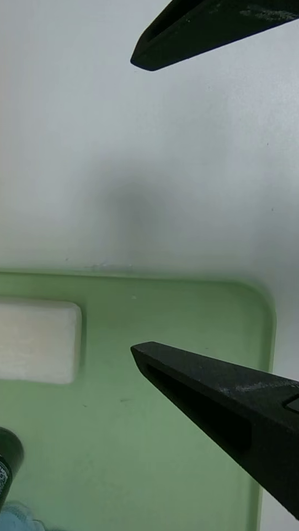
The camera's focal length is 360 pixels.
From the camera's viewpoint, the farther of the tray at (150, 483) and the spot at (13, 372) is the tray at (150, 483).
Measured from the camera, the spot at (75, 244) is 29 centimetres away.
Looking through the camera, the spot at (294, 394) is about 9 centimetres away.
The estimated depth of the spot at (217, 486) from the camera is 31 centimetres.
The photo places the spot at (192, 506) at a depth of 31 centimetres.
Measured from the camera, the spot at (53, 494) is 33 centimetres away.
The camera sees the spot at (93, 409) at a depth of 31 centimetres.
